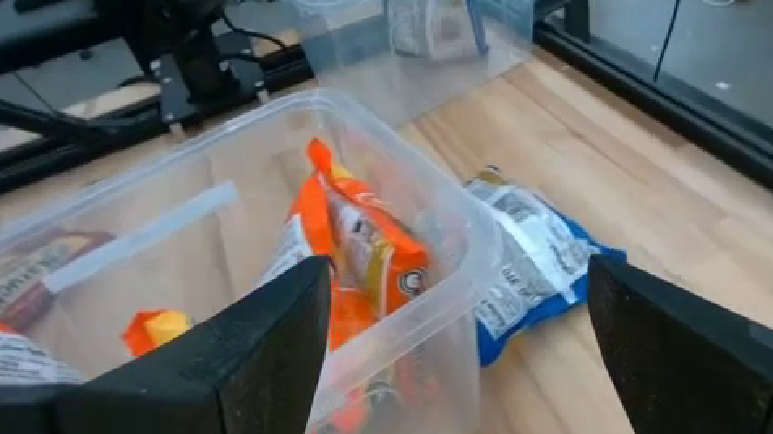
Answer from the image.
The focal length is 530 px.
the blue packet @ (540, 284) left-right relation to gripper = Right
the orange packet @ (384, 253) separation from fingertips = 14.2 cm
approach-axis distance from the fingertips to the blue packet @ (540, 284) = 19.5 cm
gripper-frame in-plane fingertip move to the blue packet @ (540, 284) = Right 6.9 cm, down 12.0 cm
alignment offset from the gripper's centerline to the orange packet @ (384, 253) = Left 2.5 cm, down 6.2 cm
